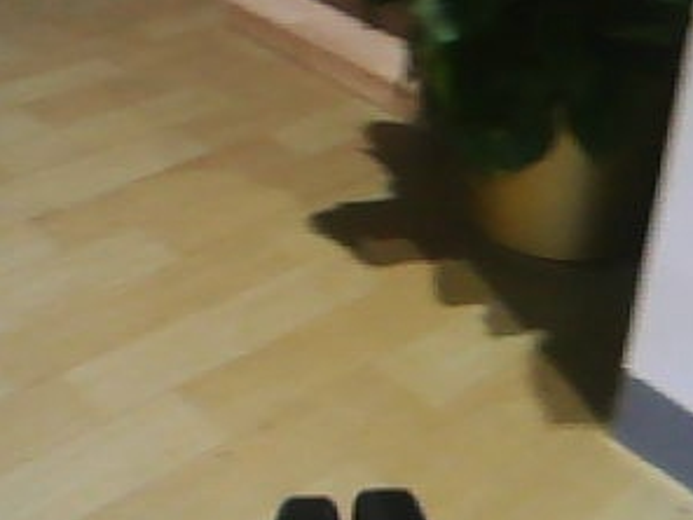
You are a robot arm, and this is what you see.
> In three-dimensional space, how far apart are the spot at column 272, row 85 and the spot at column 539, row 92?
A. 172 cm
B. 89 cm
B. 89 cm
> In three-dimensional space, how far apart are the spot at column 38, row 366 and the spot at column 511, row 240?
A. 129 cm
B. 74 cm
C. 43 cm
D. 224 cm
B. 74 cm
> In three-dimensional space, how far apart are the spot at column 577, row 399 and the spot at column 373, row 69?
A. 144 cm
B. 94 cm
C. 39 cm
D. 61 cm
B. 94 cm
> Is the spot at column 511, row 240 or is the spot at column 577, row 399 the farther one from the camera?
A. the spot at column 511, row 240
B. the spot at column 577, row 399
A. the spot at column 511, row 240
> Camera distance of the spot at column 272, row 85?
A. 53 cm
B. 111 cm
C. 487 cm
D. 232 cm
D. 232 cm
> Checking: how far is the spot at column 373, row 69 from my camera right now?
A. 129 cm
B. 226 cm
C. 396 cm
B. 226 cm
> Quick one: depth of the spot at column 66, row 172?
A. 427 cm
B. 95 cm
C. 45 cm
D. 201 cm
D. 201 cm
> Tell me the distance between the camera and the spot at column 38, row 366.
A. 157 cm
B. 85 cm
A. 157 cm
